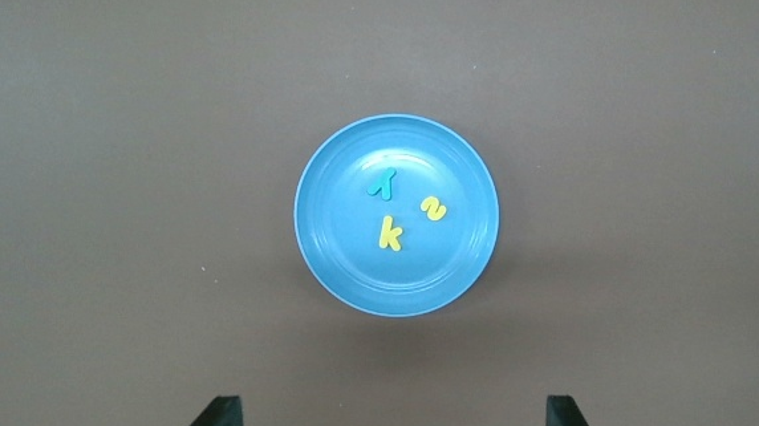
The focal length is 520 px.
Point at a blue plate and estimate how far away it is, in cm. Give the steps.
Location: (396, 201)
Endpoints: (295, 215), (498, 215)
Size in pixels = 498 − 295 = 203 px
Actual size ≈ 19.6 cm
Depth = focal length × actual size / size in pixels = 520 × 19.6 / 203 = 50.2 cm
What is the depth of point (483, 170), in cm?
48.9
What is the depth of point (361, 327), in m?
0.53
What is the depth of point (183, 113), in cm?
51.2
